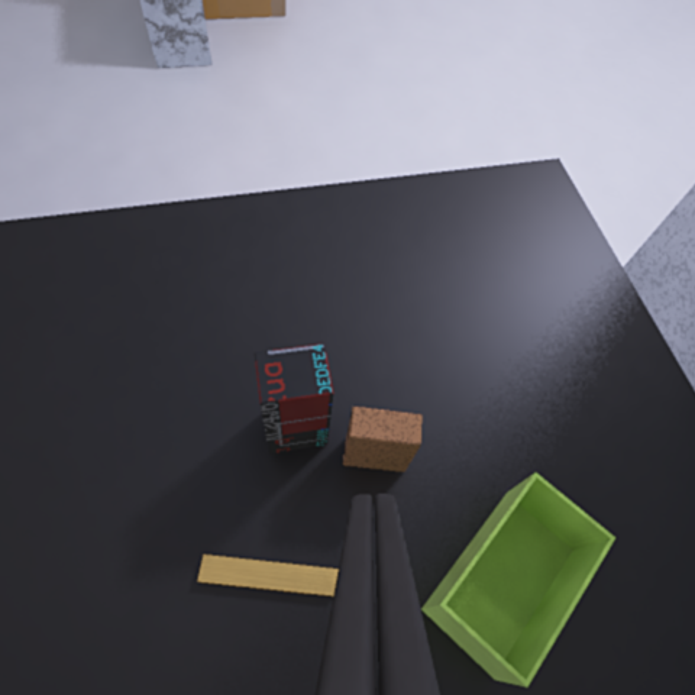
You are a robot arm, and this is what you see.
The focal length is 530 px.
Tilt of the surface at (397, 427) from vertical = 90°
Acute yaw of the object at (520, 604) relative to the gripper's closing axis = 48°
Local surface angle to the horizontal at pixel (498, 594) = 0°
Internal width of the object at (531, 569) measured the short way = 0.05 metres
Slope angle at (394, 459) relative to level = 90°
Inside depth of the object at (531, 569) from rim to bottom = 0.04 metres
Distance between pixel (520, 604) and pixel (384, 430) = 0.12 metres
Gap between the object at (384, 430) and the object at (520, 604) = 0.05 metres
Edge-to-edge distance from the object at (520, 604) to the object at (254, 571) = 0.05 metres
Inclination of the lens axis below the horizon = 61°
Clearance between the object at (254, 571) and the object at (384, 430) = 0.06 metres
